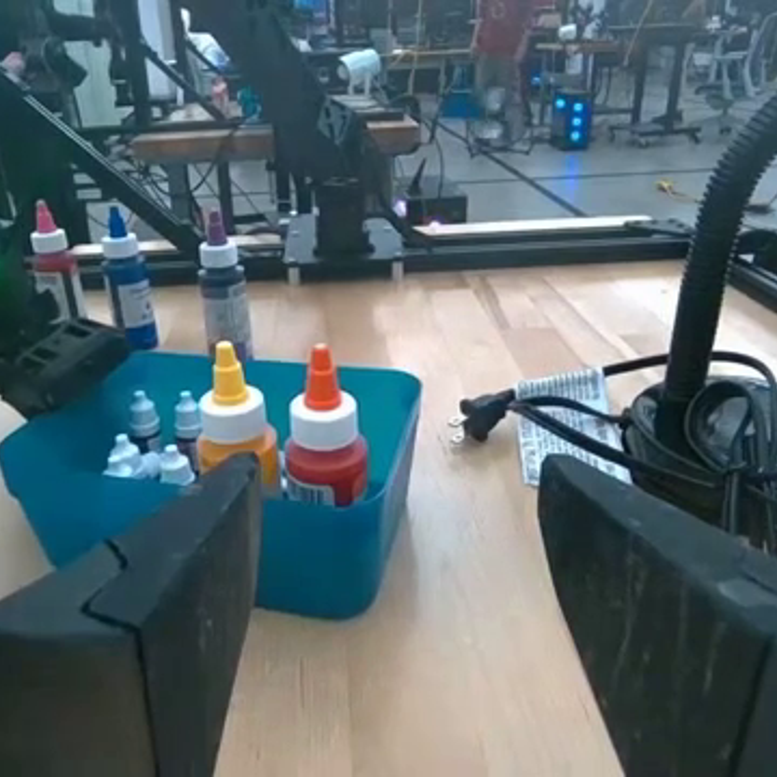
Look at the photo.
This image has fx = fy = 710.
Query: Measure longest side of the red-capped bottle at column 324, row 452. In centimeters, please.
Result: Probably 6.1 cm.
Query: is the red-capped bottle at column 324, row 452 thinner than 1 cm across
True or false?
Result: false
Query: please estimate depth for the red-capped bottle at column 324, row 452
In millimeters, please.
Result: Around 271 mm.
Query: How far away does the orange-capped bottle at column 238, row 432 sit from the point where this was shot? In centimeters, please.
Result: 28.1 cm or so.
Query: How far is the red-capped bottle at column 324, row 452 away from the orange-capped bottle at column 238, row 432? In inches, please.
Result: 1.4 in
